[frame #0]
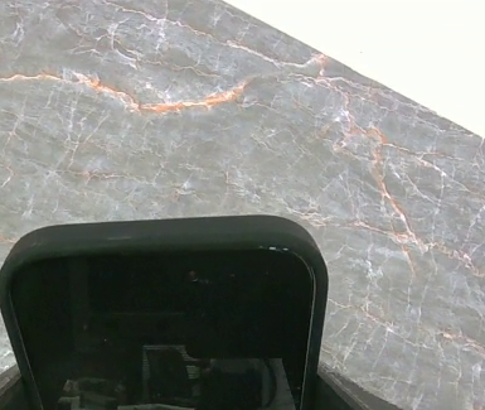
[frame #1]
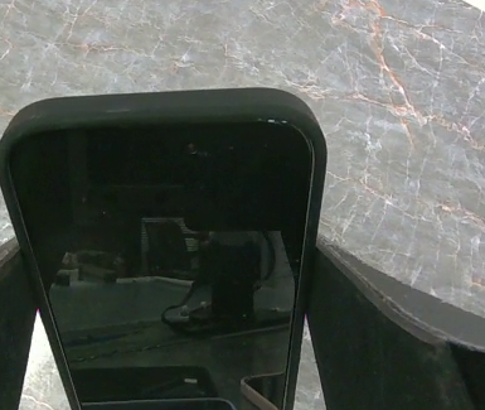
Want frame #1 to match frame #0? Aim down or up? Up
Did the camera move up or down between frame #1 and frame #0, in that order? Up
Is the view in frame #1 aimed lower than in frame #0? Yes
